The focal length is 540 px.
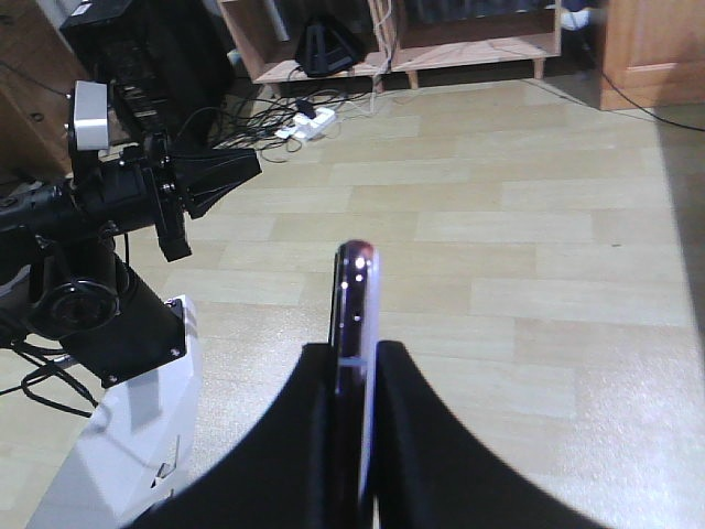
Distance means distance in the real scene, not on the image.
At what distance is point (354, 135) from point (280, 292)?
716 millimetres

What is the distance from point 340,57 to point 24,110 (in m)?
1.239

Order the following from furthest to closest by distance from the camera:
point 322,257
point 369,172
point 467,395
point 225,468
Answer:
point 369,172 → point 322,257 → point 467,395 → point 225,468

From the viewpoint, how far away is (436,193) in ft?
5.578

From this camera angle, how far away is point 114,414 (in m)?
0.479

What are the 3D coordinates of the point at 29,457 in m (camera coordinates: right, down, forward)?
(-0.854, 0.561, 1.443)

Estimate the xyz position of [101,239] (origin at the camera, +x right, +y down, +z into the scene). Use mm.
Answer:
(-211, -5, 459)

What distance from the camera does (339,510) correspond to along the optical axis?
89 millimetres

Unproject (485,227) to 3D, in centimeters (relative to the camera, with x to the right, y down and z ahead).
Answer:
(37.9, -5.1, 156.2)

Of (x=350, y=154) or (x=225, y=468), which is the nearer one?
(x=225, y=468)

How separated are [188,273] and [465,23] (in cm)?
138.2

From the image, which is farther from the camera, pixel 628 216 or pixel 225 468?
pixel 628 216

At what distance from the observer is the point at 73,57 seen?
2.324m

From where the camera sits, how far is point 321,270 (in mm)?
1616

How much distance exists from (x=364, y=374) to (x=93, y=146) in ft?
1.233

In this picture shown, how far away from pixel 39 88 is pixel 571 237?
6.738ft

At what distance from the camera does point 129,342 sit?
48.0 cm

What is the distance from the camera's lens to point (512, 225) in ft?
5.057

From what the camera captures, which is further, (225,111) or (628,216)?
(225,111)

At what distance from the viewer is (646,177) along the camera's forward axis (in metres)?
1.528

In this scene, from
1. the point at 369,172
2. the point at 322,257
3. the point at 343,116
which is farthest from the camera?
the point at 343,116

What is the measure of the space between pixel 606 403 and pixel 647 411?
3.00 inches

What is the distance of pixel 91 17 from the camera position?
180.5 cm
